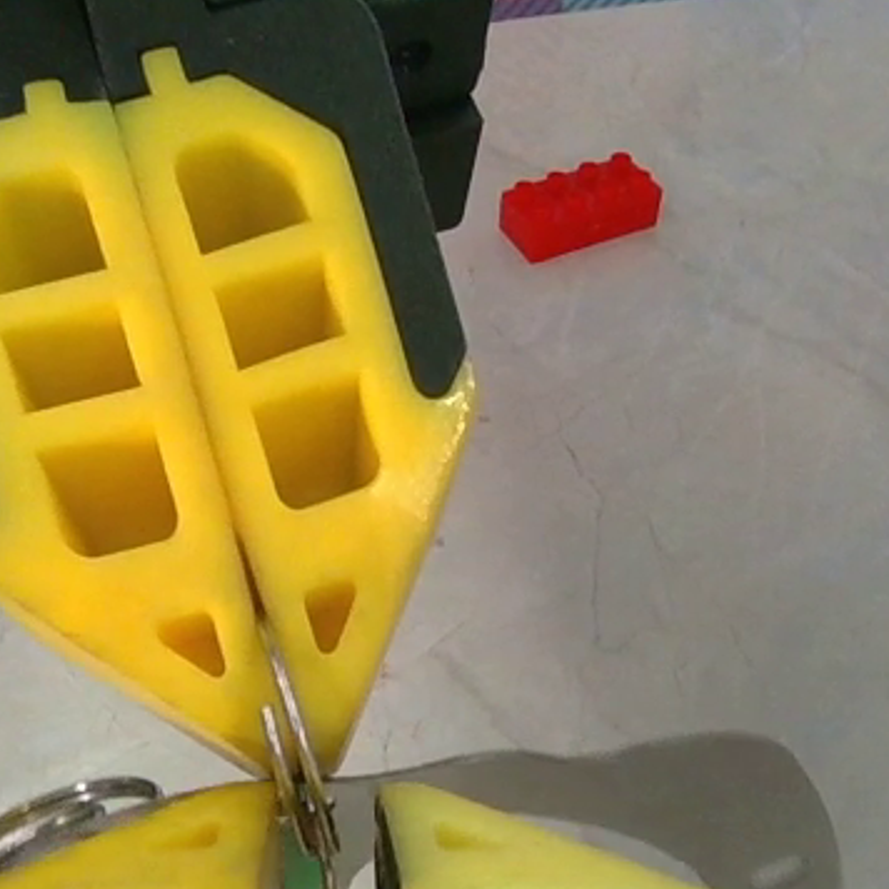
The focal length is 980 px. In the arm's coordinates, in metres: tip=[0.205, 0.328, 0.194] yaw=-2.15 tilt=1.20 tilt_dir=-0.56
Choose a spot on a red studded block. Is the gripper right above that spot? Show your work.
Red studded block: at (560, 213)
Going straight down, the gripper lands at: (328, 835)
Gap right in the picture: about 0.096 m
Gap up in the picture: about 0.328 m
Picture right, in the arm's axes = (cos(yaw), sin(yaw)) = (cos(-2.15), sin(-2.15)) = (-0.547, -0.837)
Picture up, in the arm's axes = (-sin(yaw), cos(yaw)) = (0.837, -0.547)
Move = gap right * picture right + gap up * picture up = 0.096 * (-0.547, -0.837) + 0.328 * (0.837, -0.547) = (0.222, -0.260) m
Target = tip + move = (0.205, 0.328) + (0.222, -0.260) = (0.427, 0.068) m
Distance to move = sqrt(0.222^2 + (-0.260)^2) = 0.342 m
Lined up (within 0.02 m)? 0.342 >= 0.02, so no
